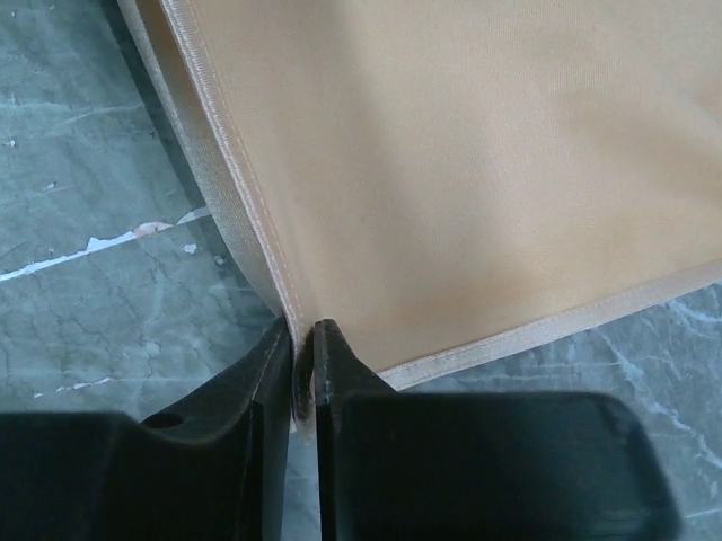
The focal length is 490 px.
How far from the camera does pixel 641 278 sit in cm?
20.1

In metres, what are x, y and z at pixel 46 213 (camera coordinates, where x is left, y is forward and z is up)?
(0.084, 0.123, 0.015)

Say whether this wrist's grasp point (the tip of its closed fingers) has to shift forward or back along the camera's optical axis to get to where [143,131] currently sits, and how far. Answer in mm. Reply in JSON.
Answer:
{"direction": "back", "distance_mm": 20}

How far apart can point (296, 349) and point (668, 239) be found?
156 millimetres

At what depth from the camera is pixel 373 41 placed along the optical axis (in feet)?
0.475

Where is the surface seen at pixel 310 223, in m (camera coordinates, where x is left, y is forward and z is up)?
(0.016, 0.149, 0.014)

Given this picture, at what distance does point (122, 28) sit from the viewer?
0.403 feet

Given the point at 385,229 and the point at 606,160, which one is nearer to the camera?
the point at 385,229

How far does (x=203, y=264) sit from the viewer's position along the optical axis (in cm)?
14.1

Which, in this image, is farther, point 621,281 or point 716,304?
point 716,304

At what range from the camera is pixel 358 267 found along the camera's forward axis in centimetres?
15.7

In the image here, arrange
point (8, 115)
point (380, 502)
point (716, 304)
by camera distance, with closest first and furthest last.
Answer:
point (380, 502)
point (8, 115)
point (716, 304)

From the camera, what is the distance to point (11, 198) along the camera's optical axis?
0.119 metres

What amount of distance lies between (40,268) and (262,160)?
0.067 meters

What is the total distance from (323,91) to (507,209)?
76 millimetres

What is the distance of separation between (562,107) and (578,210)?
37 mm

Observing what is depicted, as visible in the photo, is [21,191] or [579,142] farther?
[579,142]

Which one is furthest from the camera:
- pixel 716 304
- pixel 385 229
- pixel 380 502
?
pixel 716 304

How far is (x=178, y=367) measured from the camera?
0.143m

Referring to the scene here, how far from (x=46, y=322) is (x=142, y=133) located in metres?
0.058

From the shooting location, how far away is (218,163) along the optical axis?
0.132 m

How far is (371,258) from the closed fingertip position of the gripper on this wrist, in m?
0.031

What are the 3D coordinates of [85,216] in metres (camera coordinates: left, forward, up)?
(0.075, 0.127, 0.015)

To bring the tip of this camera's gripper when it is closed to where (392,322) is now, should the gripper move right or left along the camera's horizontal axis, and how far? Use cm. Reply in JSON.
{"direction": "right", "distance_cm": 2.7}

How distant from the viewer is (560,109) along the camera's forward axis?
17.4cm

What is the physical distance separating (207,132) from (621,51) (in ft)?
0.479

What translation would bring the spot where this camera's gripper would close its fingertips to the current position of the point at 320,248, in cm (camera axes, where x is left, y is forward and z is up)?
(-0.5, 0.3, 2.5)
